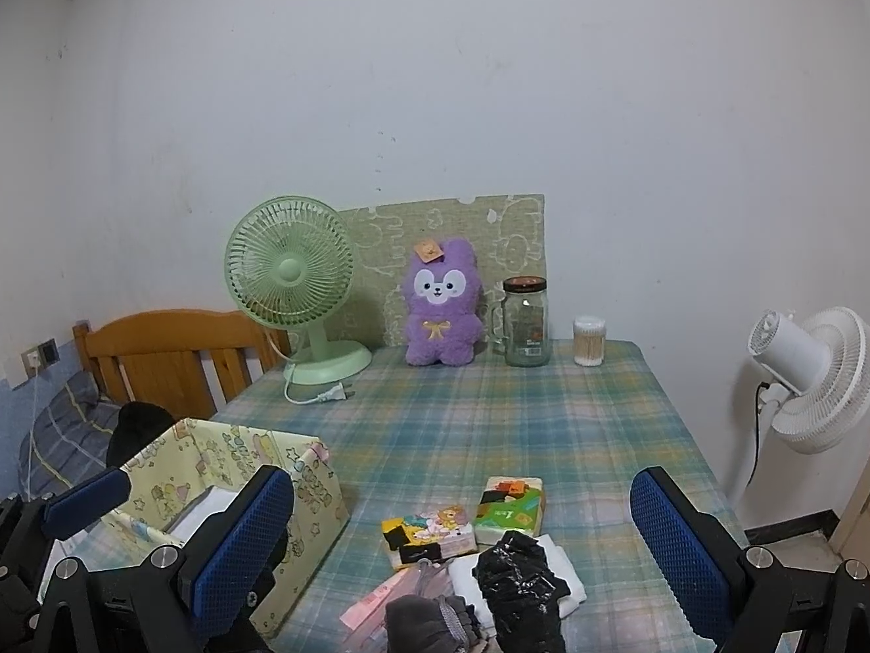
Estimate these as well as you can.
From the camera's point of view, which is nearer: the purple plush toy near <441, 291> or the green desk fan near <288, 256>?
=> the green desk fan
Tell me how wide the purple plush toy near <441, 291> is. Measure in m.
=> roughly 0.123 m
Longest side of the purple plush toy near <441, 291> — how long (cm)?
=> roughly 18.6 cm
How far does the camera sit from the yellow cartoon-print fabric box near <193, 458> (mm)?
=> roughly 367 mm
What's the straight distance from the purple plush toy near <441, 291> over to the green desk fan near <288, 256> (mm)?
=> roughly 260 mm
